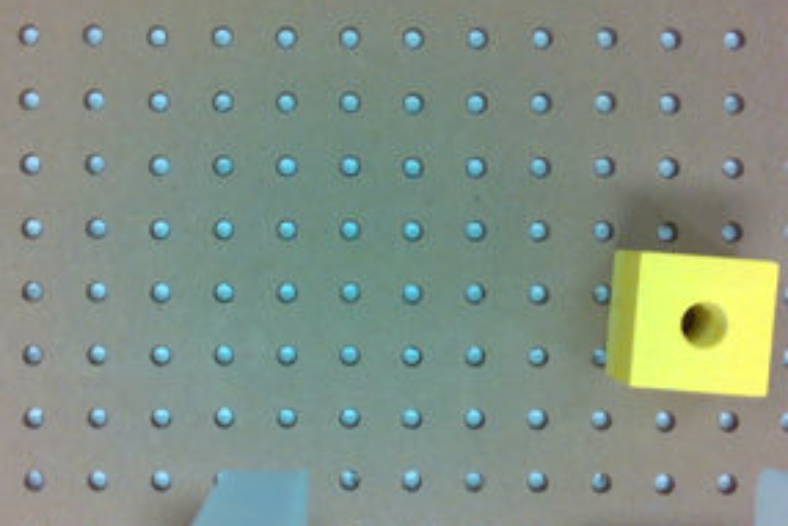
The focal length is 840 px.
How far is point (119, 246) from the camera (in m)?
0.339
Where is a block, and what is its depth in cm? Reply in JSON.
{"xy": [692, 323], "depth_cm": 33.4}
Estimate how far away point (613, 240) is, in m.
0.340
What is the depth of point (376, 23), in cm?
33.6
